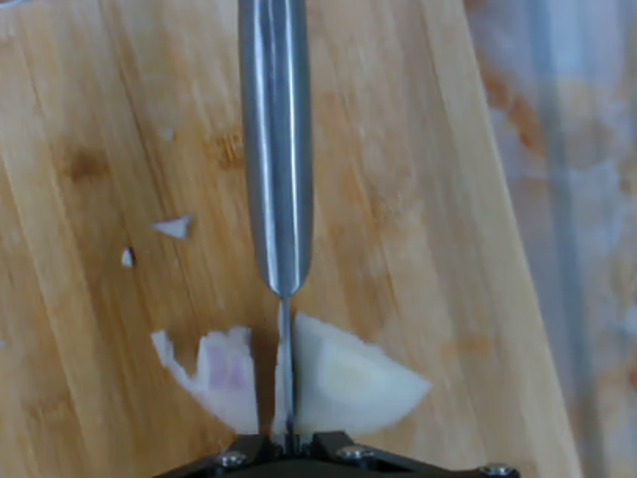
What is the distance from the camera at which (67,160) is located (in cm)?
28.9

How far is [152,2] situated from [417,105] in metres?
0.117

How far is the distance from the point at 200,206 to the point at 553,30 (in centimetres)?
17.3

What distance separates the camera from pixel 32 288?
0.290m

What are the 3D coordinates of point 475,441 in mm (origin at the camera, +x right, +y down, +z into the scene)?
(67, 86, 302)

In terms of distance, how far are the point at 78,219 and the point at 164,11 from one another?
0.303 ft

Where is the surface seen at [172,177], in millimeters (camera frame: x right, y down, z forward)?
(-61, -26, 292)

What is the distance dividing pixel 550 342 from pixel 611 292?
3.5 centimetres

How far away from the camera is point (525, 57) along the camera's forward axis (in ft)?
1.036

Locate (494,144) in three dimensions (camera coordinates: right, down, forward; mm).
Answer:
(73, -39, 299)

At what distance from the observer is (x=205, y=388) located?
0.270 m

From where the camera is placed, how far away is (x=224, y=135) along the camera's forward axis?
292mm

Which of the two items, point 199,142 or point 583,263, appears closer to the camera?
point 199,142

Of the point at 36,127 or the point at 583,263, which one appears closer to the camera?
the point at 36,127

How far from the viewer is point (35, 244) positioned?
0.289 meters

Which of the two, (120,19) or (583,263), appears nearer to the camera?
(120,19)

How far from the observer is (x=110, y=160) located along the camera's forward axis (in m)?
0.290

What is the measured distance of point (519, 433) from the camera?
30.3cm

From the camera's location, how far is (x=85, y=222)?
290mm

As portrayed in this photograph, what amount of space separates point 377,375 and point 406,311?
0.030 m

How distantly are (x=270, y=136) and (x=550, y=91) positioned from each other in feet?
0.660
